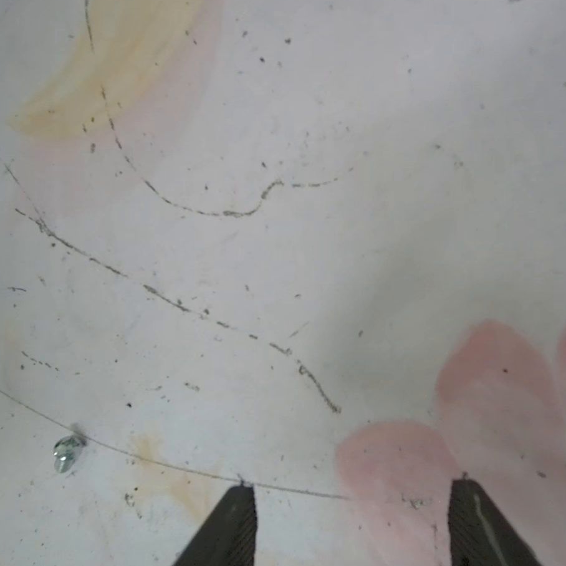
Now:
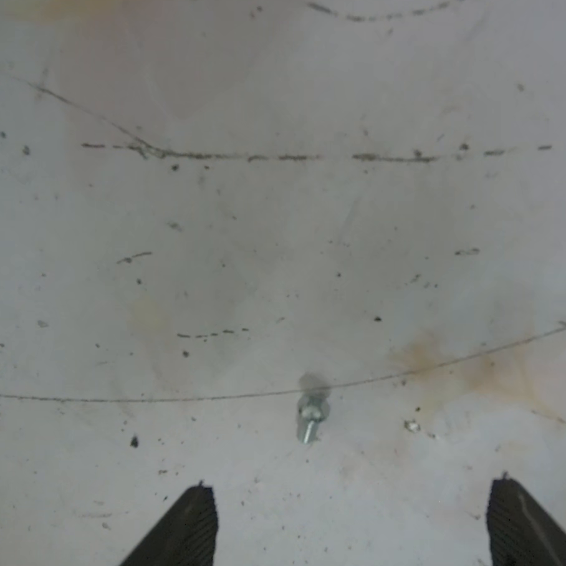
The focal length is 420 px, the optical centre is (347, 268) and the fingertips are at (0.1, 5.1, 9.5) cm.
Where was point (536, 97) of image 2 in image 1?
[255, 299]
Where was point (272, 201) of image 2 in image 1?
[94, 291]
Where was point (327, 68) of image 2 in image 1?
[144, 223]
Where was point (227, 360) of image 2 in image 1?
[41, 384]
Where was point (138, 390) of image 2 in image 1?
out of view
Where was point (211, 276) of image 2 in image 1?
[50, 323]
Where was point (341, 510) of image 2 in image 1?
[71, 540]
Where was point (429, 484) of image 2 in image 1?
[128, 555]
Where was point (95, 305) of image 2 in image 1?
out of view
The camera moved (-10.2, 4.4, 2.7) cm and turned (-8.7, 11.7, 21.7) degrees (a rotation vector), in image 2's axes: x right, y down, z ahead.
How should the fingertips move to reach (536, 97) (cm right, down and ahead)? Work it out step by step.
Same point in image 1: (255, 299)
Lens distortion: small
Corrected for the turn = (255, 299) rotated by (8.7, -11.7, -21.7) degrees = (170, 287)
Shift in x = 170 - 536 = -366 px
Pixels from centre = 170 - 347 = -177 px
Depth = (focal length * move right - pixels from centre * move ahead) / shift = (420 * (-10.2) - (-177) * 2.7) / (-366) = (-4284 - (-477.9)) / (-366) = -3806.1 / (-366) = 10.4 cm
Right of the camera: about 4.7 cm
Down from the camera: about -4.0 cm
Offset = (right, down, depth) - fingertips = (4.7, -4.0, 10.4) - (0.1, 5.1, 9.5) = (4.6, -9.1, 0.9) cm
Between the fingers? no
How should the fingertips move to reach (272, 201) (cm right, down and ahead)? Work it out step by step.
Same point in image 1: (94, 291)
Lens distortion: small
Corrected for the turn = (94, 291) rotated by (8.7, -11.7, -21.7) degrees = (-14, 350)
Shift in x = -14 - 272 = -286 px
Pixels from centre = -14 - 347 = -361 px
Depth = (focal length * move right - pixels from centre * move ahead) / shift = (420 * (-10.2) - (-361) * 2.7) / (-286) = (-4284 - (-974.7)) / (-286) = -3309.3 / (-286) = 11.6 cm
Right of the camera = (x - centre x) * depth / focal length = (272 - 347) * 11.6 / 420 = -2.1 cm
Down from the camera = (y - centre y) * depth / focal length = (201 - 268) * 11.6 / 420 = -1.9 cm
Offset = (right, down, depth) - fingertips = (-2.1, -1.9, 11.6) - (0.1, 5.1, 9.5) = (-2.2, -7.0, 2.1) cm
Between the fingers? no
